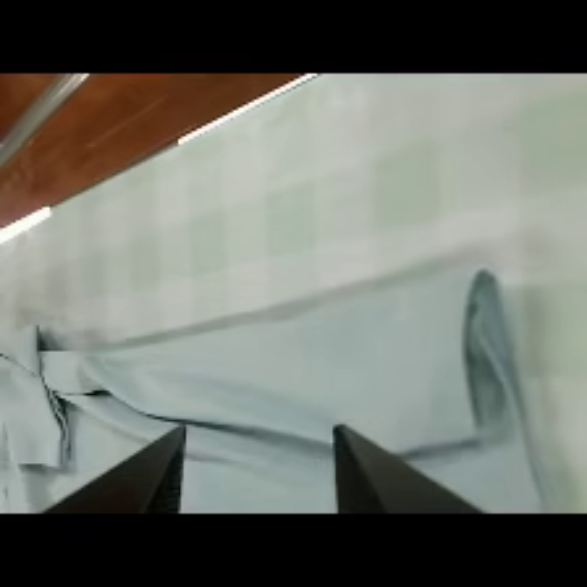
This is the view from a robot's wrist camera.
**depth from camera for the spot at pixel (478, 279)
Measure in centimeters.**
about 29 cm

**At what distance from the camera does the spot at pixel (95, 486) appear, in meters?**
about 0.14 m

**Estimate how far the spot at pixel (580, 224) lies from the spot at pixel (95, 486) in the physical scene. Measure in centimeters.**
about 22 cm

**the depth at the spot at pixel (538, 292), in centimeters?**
about 27 cm

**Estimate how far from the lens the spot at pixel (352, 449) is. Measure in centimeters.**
about 17 cm

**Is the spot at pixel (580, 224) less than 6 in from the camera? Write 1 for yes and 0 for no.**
0

